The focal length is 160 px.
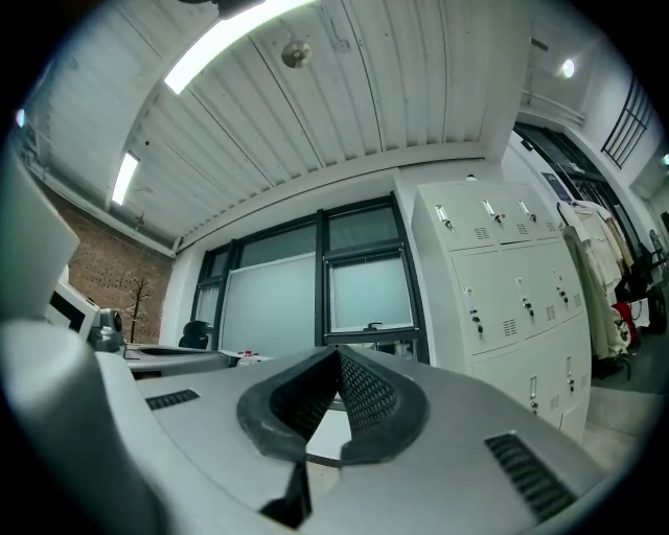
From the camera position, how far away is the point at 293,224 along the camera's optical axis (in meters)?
2.13

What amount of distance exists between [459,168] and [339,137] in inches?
52.67

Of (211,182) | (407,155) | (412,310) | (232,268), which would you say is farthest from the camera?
(232,268)

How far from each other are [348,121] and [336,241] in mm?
1334

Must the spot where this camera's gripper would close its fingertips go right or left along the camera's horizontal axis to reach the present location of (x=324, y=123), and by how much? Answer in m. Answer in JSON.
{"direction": "left", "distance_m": 0.111}

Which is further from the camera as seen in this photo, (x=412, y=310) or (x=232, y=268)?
(x=232, y=268)

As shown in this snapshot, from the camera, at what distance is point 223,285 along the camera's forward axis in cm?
208.7

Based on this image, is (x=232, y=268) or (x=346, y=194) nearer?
(x=346, y=194)

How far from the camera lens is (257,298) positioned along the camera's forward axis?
73.60 inches

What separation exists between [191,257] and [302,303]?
2545 millimetres

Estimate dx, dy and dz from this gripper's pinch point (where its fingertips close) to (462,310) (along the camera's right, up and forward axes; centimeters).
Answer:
(49.4, -11.0, 39.8)

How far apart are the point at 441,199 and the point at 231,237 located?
290.8cm

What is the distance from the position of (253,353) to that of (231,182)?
2.21 meters

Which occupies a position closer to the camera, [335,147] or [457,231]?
[457,231]

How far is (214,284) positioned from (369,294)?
8.097ft

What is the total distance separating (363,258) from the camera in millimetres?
1636

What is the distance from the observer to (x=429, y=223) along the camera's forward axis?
0.73 m

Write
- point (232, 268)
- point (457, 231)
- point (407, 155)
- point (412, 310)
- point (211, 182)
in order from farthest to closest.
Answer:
point (232, 268)
point (211, 182)
point (407, 155)
point (412, 310)
point (457, 231)

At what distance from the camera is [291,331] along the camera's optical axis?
1.56 meters

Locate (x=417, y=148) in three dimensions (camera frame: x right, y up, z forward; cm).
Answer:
(92.0, 136.0, 142.1)

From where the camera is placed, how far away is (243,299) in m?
1.95

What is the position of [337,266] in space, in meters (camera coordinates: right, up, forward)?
(0.008, 0.018, 1.693)

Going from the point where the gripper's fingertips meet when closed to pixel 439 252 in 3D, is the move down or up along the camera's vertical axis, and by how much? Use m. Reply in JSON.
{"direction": "up", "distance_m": 0.129}

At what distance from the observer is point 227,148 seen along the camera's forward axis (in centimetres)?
133.0

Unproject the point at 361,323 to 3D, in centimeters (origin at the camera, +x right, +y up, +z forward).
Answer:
(22.8, -50.4, 139.8)

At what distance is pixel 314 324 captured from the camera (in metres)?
1.52

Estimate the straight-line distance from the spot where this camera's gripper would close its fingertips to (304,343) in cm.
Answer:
156.2
